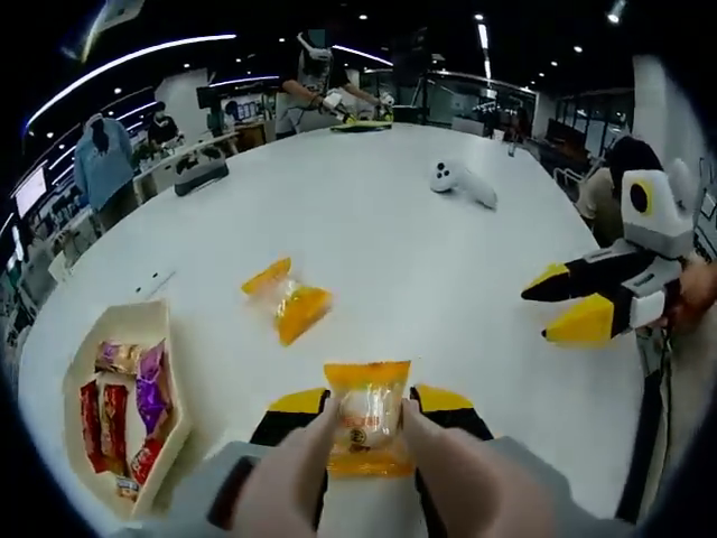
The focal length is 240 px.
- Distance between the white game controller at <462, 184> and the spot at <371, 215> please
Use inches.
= 6.8
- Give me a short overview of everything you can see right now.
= I'm looking across a big white surface in an indoor space that looks like an office or lab, with strip lights on a dark ceiling and people in the background. My gripper is at the bottom with a small yellow-ended wrapped packet, and a similar packet lies just beyond it. There is a cream tray of colourful wrapped items on the left, and another gripper with black and yellow tips on the right.
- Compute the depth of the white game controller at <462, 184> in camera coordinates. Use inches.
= 13.7
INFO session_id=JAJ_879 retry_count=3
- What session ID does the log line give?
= JAJ_879
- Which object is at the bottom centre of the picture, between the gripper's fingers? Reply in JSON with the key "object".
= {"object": "small wrapped packet with yellow ends"}
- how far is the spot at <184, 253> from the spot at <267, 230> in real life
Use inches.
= 5.2
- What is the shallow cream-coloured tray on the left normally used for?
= Holding small items such as snacks
